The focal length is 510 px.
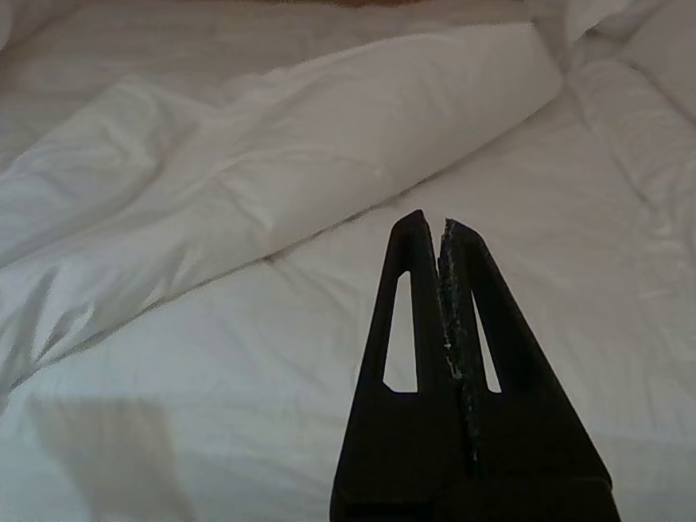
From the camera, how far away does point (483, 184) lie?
2.385 ft

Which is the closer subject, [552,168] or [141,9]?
[552,168]

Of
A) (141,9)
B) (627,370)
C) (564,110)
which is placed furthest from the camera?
(141,9)

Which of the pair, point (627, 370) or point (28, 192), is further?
point (28, 192)

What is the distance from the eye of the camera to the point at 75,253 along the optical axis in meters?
0.523

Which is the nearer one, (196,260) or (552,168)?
(196,260)

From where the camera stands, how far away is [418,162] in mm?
691

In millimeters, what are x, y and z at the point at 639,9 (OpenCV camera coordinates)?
(581, -503, 963)

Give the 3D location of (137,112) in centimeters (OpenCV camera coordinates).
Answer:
(-28.4, -20.2, 72.9)

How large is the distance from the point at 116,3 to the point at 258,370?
5.322ft

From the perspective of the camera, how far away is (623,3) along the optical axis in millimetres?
970

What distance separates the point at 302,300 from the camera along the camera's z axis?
55.2cm

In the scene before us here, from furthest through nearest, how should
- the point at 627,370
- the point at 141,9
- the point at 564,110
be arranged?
the point at 141,9 → the point at 564,110 → the point at 627,370

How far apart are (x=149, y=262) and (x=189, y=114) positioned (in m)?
0.315

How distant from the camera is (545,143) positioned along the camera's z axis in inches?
32.14

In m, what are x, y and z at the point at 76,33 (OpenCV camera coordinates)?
(-0.699, -0.592, 1.402)

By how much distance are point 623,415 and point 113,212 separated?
58.3cm

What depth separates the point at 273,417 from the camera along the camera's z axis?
1.586ft

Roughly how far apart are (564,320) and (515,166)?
0.335 m

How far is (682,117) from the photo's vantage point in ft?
2.214

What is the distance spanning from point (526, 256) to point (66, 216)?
1.687ft

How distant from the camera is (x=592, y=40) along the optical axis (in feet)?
3.332

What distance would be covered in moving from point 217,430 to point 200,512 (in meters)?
0.108
